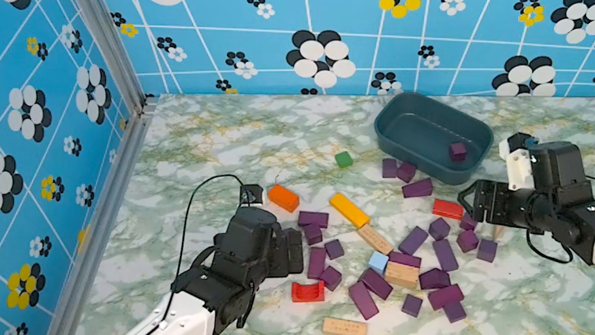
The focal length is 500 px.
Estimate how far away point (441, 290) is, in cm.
91.9
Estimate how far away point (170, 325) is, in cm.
54.2
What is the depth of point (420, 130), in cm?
116.8
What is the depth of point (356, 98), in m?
1.242
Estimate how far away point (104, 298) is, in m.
0.926
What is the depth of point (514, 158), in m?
0.793
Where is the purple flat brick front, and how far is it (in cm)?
(438, 297), 91.7 cm
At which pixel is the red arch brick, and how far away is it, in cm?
(300, 293), 89.8 cm
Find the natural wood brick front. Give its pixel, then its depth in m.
(337, 326), 0.871 m
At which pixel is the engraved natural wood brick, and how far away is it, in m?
(372, 238), 0.976 m
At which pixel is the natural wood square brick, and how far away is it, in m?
(397, 274), 0.918 m
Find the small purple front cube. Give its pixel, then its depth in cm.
(411, 306), 89.9 cm
